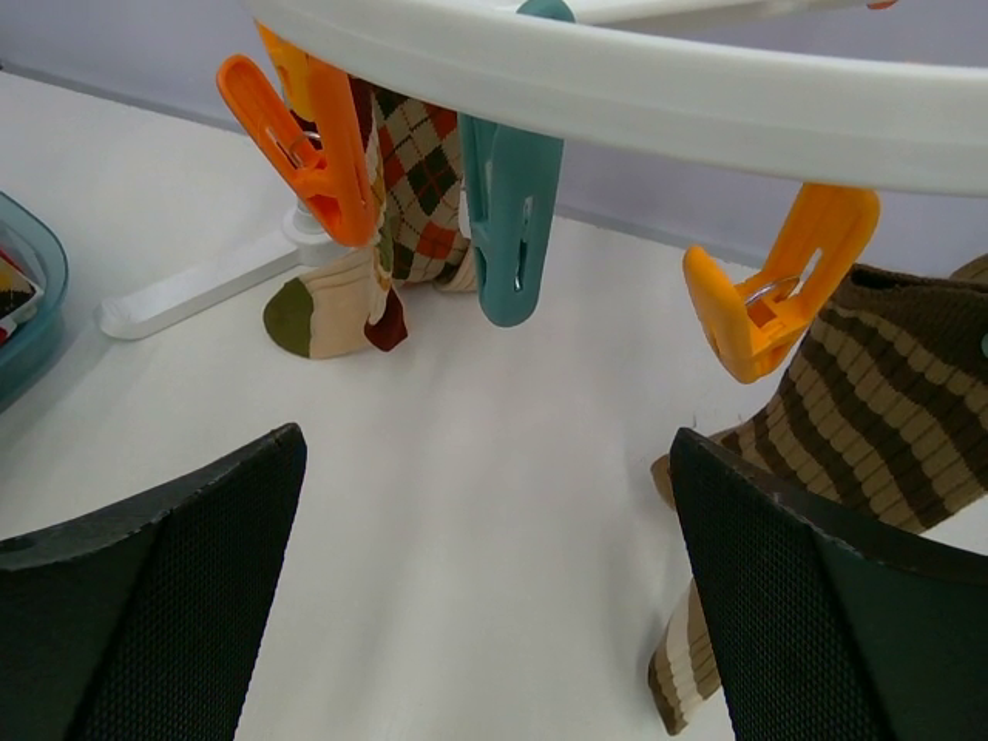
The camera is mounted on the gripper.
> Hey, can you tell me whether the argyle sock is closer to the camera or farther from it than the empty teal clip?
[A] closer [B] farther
B
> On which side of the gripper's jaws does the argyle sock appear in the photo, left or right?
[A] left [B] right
A
